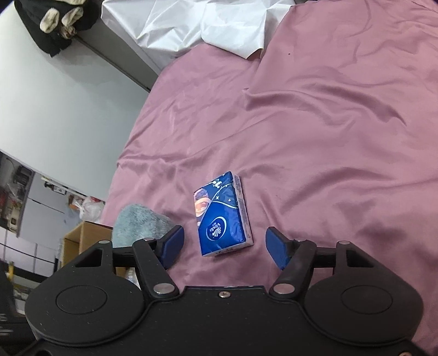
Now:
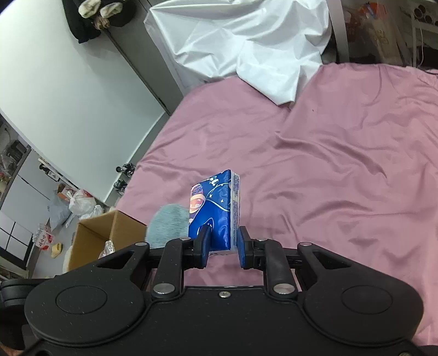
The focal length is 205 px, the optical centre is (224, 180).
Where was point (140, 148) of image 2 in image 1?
hidden
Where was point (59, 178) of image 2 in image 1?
[66, 191]
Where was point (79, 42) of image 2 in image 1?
[51, 55]
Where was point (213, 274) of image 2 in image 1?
[188, 283]
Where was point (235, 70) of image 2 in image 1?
[200, 37]
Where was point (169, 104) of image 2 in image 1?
hidden
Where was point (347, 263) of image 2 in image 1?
on the gripper
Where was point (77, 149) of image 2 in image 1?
[75, 159]
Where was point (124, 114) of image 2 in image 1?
[115, 112]
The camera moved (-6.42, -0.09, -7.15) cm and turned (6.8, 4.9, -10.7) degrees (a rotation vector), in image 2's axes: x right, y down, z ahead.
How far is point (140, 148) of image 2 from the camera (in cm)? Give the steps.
In image 1: hidden, so can't triangulate
Depth by eye ~ 145.2 cm
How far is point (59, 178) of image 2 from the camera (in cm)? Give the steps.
In image 1: (66, 191)
Lens distortion: too large to triangulate
Depth by eye ~ 116.8 cm
